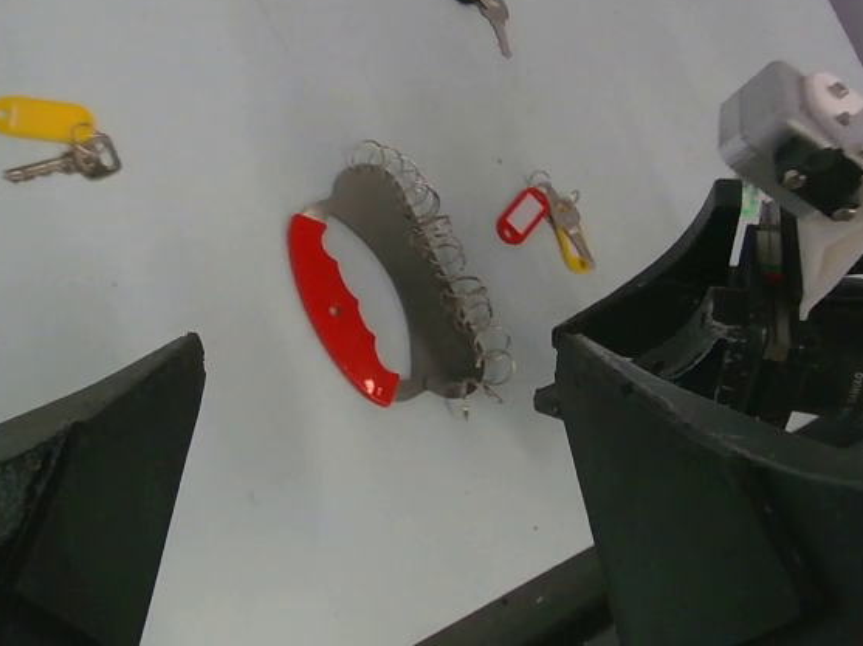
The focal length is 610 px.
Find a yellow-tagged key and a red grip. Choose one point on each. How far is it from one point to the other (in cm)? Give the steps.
Yellow-tagged key: pixel (11, 115), depth: about 29.7 cm
Red grip: pixel (327, 301), depth: about 33.2 cm
Gap in the image plane: about 18.0 cm
Depth gap = 33.2 - 29.7 = 3.5 cm
Total distance = sqrt(gap in the image plane^2 + depth gap^2) = sqrt(18.0^2 + 3.5^2) = 18.3 cm
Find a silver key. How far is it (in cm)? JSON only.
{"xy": [496, 11], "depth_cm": 45.3}
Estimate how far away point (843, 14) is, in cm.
69.7
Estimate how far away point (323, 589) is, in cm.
29.3
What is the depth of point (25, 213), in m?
0.289
